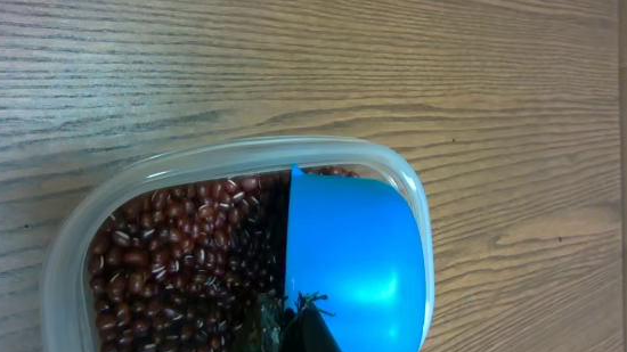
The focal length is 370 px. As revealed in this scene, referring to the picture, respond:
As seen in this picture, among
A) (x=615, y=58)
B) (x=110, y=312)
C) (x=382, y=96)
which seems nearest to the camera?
(x=110, y=312)

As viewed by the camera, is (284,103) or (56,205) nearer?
(56,205)

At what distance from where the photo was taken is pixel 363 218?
0.117m

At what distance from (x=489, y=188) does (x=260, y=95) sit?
0.225 m

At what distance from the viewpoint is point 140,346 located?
0.135 metres

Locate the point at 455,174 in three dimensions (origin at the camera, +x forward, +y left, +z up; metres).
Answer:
(0.306, -0.115, 0.001)

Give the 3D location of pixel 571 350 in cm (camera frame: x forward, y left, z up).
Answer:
(41.1, -28.1, -19.1)

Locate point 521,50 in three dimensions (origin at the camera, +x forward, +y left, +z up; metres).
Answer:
(0.352, -0.192, 0.116)

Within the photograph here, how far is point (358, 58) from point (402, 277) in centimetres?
17.9

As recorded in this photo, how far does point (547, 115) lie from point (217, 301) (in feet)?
1.220

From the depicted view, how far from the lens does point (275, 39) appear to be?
21.9 centimetres

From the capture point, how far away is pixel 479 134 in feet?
1.052

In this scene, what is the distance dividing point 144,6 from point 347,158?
0.126 metres

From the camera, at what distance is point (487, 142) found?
1.072 ft

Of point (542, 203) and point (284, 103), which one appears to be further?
point (542, 203)

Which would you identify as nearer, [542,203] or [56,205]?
[56,205]

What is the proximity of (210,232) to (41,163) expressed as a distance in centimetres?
8.6

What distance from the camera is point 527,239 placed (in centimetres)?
36.2

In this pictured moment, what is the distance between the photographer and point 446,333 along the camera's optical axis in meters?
0.303

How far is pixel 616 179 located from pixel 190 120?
0.505 metres

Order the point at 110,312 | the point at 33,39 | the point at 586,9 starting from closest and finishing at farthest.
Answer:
the point at 110,312 < the point at 33,39 < the point at 586,9

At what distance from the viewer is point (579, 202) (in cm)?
41.4

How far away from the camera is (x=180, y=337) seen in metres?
0.143
